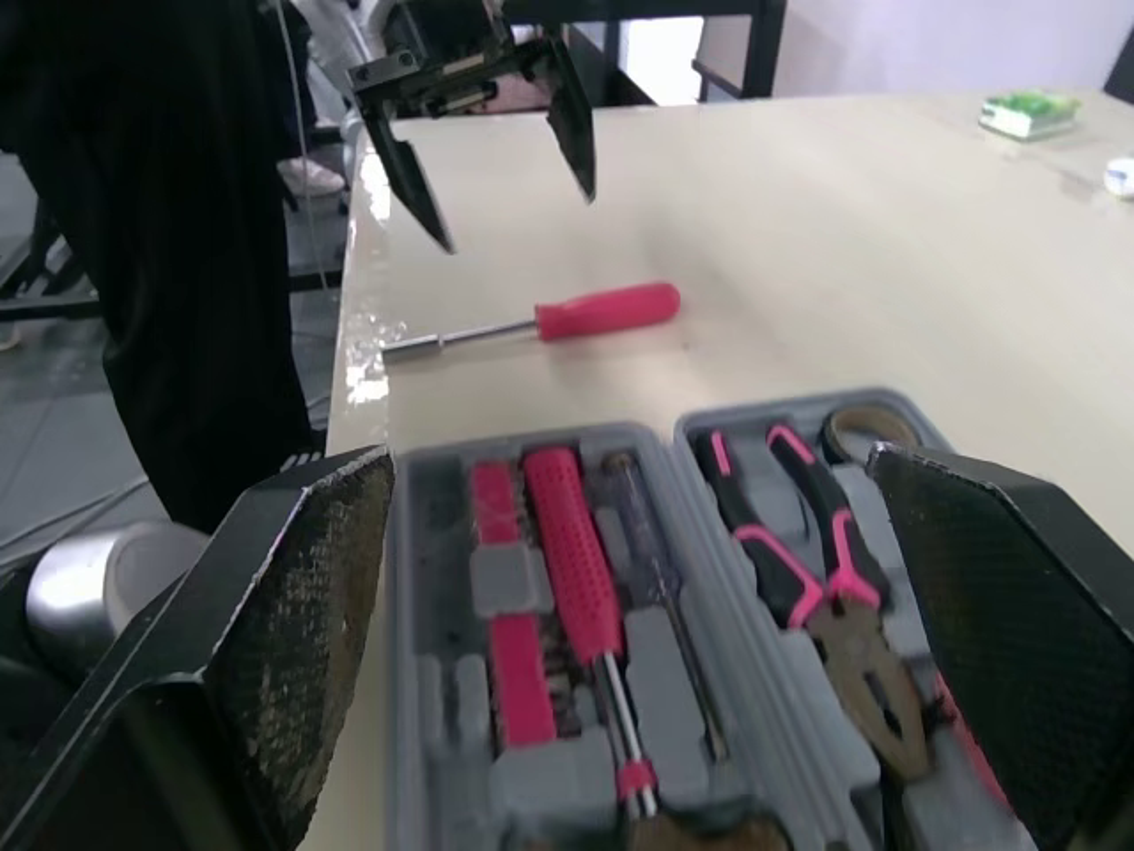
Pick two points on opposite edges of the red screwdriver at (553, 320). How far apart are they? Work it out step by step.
Actual size ≈ 17.5 cm
Endpoints: (384, 350), (679, 298)
Size in the image = √((679 − 384)² + (350 − 298)²) = 300 px
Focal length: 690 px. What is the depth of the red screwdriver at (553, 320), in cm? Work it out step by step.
Depth = focal length × actual size / size in the image = 690 × 17.5 / 300 = 40.2 cm
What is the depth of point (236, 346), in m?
0.89
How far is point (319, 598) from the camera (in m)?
0.07
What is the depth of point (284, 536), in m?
0.07
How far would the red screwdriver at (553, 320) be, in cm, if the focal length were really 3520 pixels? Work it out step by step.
Depth = focal length × actual size / size in the image = 3520 × 17.5 / 300 = 205.3 cm
